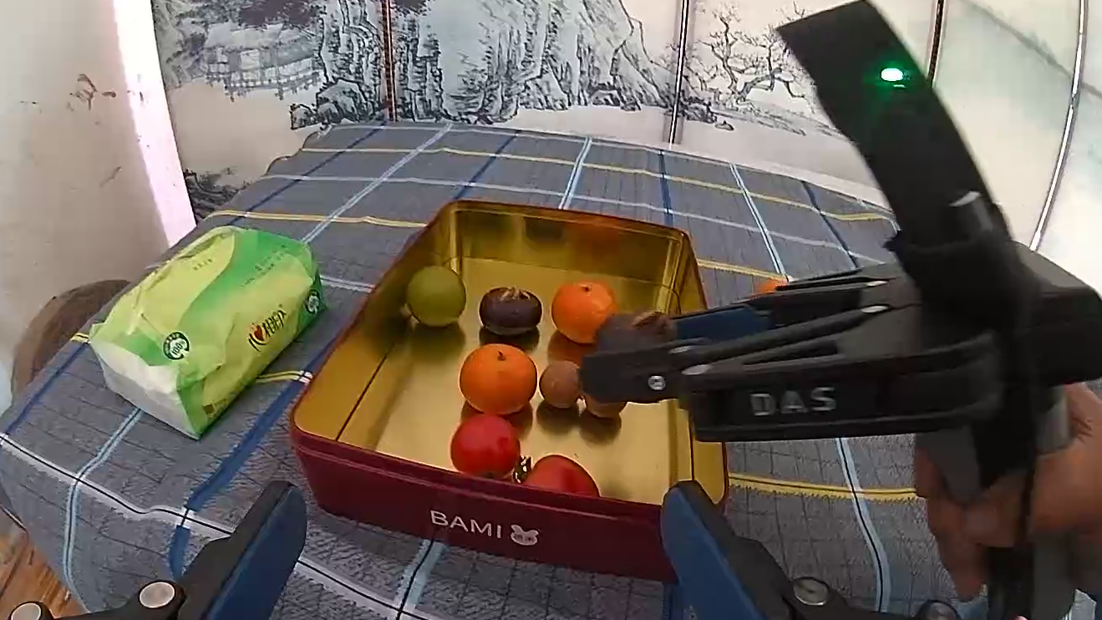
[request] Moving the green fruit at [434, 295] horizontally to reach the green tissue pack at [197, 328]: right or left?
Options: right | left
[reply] left
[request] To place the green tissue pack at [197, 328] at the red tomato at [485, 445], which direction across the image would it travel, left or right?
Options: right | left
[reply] right
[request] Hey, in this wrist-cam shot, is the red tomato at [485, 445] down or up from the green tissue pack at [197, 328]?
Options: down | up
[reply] down
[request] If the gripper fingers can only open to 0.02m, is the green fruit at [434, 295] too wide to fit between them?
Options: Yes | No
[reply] Yes
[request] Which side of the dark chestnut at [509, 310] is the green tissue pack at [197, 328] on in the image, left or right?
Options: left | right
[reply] left
